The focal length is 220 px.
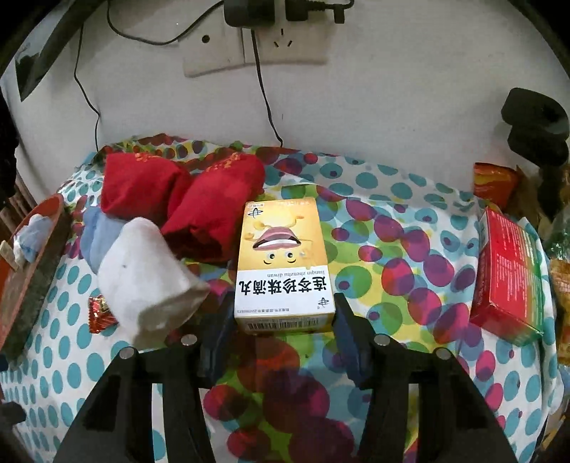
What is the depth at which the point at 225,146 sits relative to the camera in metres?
0.267

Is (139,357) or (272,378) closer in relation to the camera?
(139,357)

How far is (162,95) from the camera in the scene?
22.0cm

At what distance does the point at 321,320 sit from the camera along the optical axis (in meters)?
0.105

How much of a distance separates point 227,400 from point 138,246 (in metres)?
0.097

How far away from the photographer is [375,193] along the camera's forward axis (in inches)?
7.79

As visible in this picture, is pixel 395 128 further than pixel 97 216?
Yes

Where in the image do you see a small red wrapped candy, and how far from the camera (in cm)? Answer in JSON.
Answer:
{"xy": [102, 313], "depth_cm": 11.4}

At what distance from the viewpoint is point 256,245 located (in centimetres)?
12.7

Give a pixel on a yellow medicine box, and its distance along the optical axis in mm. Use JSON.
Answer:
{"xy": [283, 265], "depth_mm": 118}

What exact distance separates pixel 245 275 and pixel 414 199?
0.589 feet

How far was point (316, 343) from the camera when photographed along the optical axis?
117mm

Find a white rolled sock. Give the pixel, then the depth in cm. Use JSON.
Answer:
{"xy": [150, 281], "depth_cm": 8.9}

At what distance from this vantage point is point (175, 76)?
19.5 centimetres

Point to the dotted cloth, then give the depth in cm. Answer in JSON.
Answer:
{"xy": [392, 249], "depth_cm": 15.1}

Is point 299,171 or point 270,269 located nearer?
point 270,269

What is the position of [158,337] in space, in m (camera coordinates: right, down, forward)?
(-0.066, 0.050, 0.093)

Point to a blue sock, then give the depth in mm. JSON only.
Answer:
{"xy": [98, 239], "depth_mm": 129}

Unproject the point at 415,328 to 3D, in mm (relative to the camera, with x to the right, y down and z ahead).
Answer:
(83, 55, 113)

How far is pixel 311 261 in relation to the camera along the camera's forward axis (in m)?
0.118

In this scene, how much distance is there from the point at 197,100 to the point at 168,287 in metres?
0.245

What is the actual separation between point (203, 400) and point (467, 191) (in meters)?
0.330

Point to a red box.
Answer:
[509,271]
